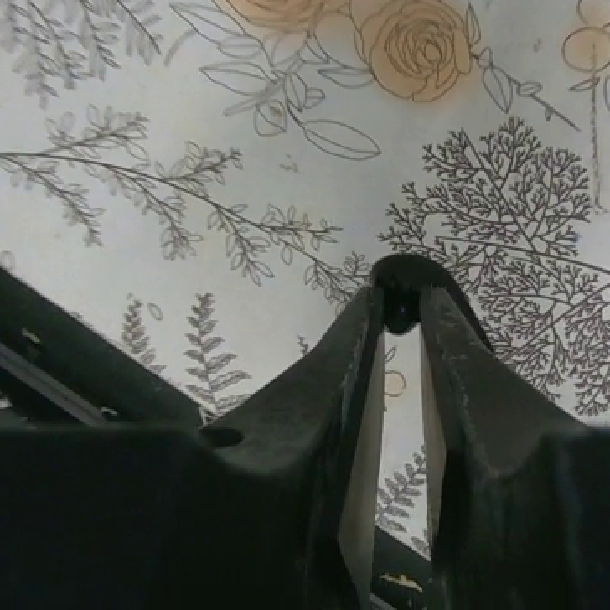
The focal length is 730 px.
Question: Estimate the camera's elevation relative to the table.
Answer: About 187 mm.

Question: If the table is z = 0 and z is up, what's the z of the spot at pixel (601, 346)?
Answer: About 0 mm.

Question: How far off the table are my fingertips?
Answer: About 44 mm.

